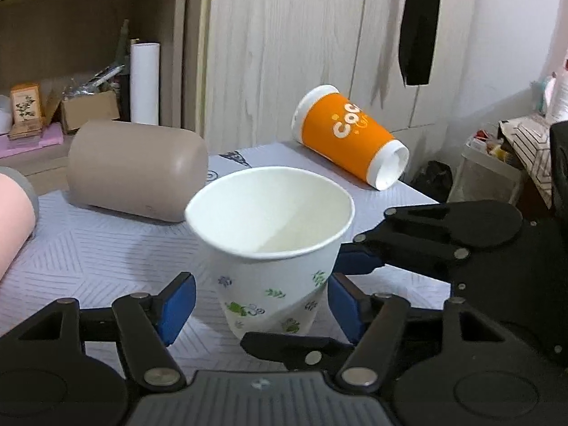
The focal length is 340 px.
[request] If the photo were flipped vertically, which side would the taupe tumbler be on, left or right?
[reply] Left.
[request] If sunlight bounced off a mirror at the orange paper cup at (345,136) and landed on the taupe tumbler, which way in the frame would the reflected light travel, right or left?
[reply] Left.
[request] If this photo were converted to a disparity image with closer points shown lighter, which would be darker, the white paper cup at (277,233) or the orange paper cup at (345,136)?
[reply] The orange paper cup.
[request] First claim: the orange paper cup at (345,136) is closer to the camera than the white paper cup at (277,233). Second claim: the white paper cup at (277,233) is closer to the camera than the orange paper cup at (345,136). Which should be rejected, the second claim or the first claim?
[reply] The first claim.
